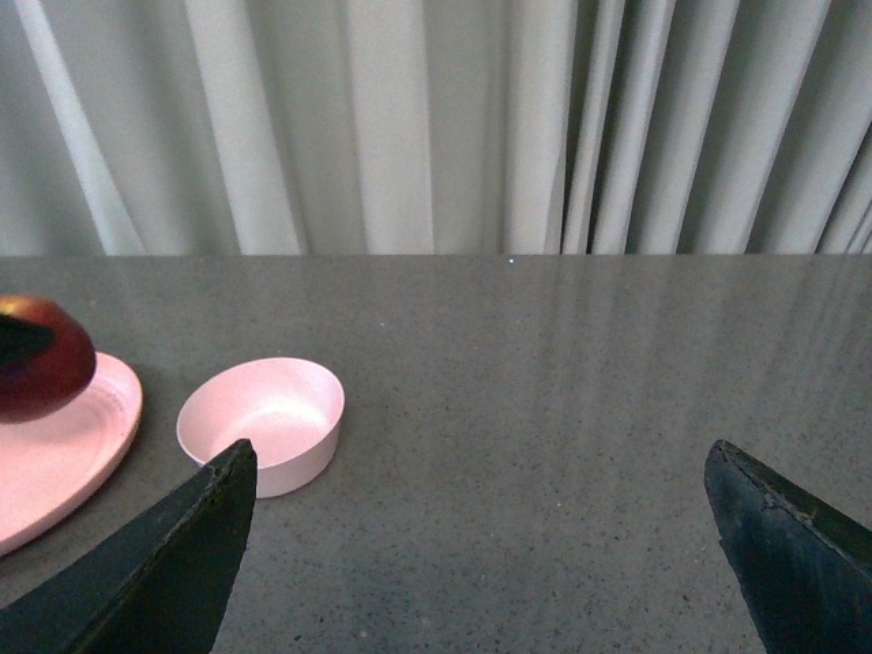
Q1. need to line up on the plate at <59, 457>, how much each way
Measure in centimeters. Format: JSON Count left and down as positive.
A1. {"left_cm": 29.5, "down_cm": 21.6}

Q2. If we only count the gripper's forward direction, how far is the plate at <59, 457> from the fingertips? Measure in centimeters. Format: JSON
A2. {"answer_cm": 22.9}

Q3. The bowl at <282, 405> — left of the gripper or not? Format: JSON
A3. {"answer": true}

Q4. depth from camera for the bowl at <282, 405>
Measure in centimeters. Format: JSON
A4. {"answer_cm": 45.2}

